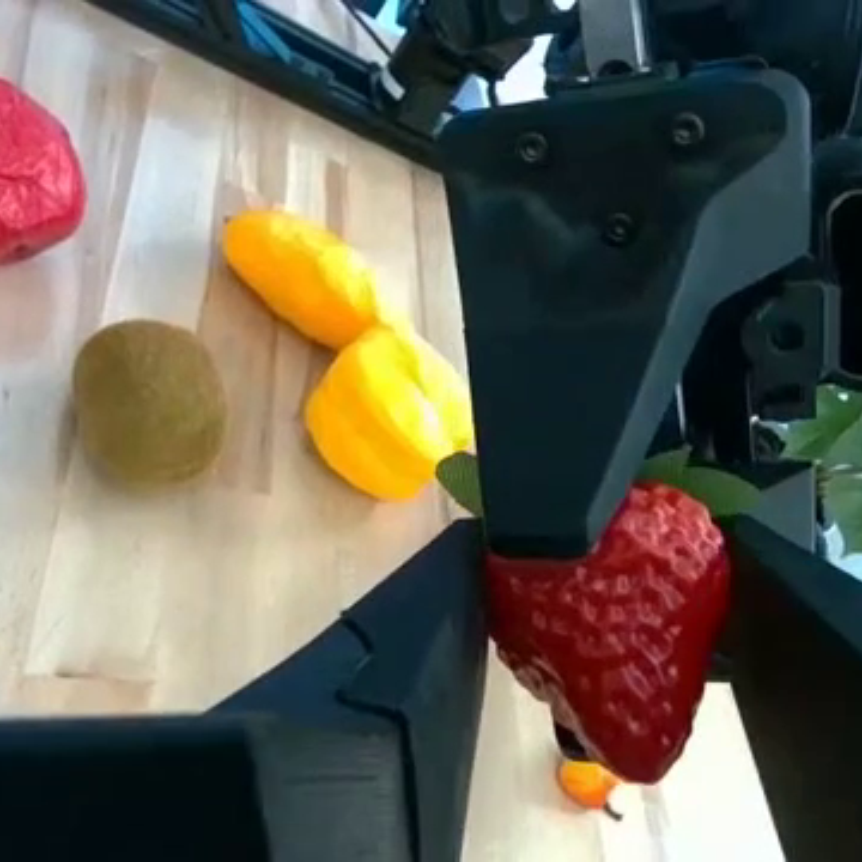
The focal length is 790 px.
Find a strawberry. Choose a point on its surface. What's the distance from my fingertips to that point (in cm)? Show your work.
Where the fingertips would meet: at (621, 560), depth ~ 10.9 cm
Strawberry: at (604, 618), depth ~ 9.2 cm
Forward = object depth - fingertip depth = 9.2 - 10.9 = -1.7 cm
Right of the fingertips ~ -0.4 cm
Down from the fingertips ~ 0.4 cm
Distance = sqrt(forward**2 + right**2 + down**2) = sqrt((-1.7)**2 + (-0.4)**2 + 0.4**2) = 1.8 cm
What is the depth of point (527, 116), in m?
0.119
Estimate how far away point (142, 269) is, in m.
0.401
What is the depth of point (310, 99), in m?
0.562
